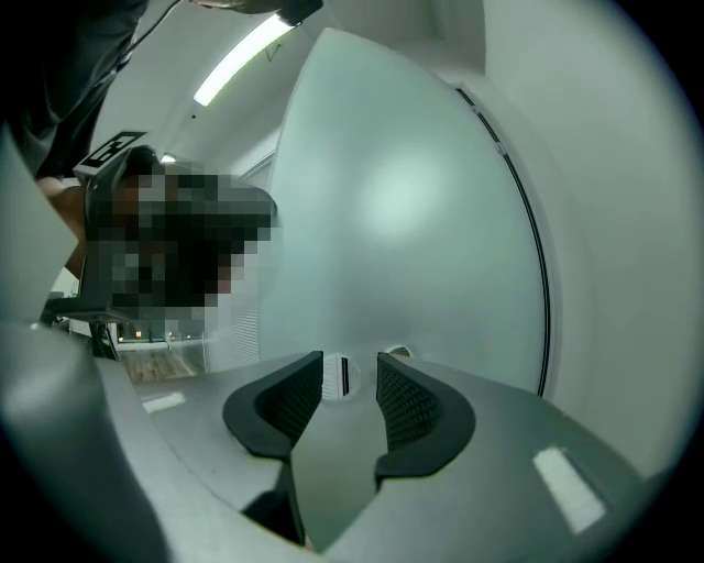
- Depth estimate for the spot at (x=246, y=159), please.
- 1.37 m
